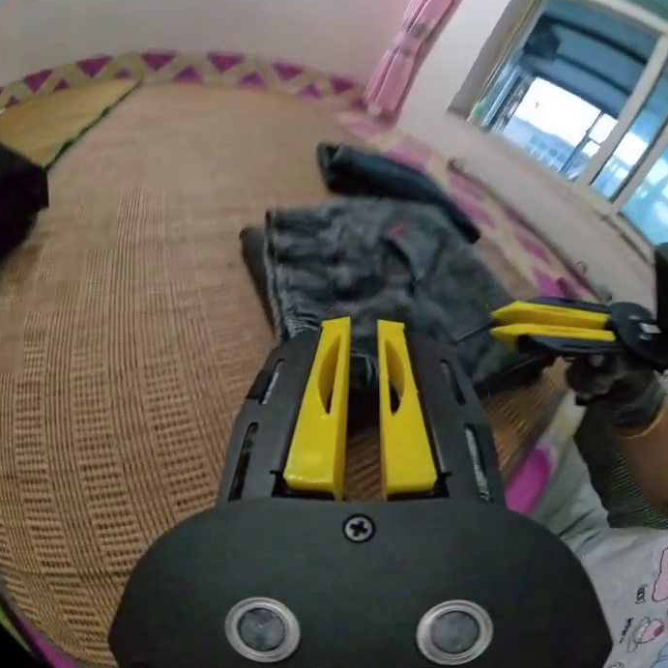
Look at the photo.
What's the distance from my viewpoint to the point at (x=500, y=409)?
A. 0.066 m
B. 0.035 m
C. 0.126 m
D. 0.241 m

D

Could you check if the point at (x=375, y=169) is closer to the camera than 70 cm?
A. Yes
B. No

A

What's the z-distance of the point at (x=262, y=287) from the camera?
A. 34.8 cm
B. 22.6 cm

B

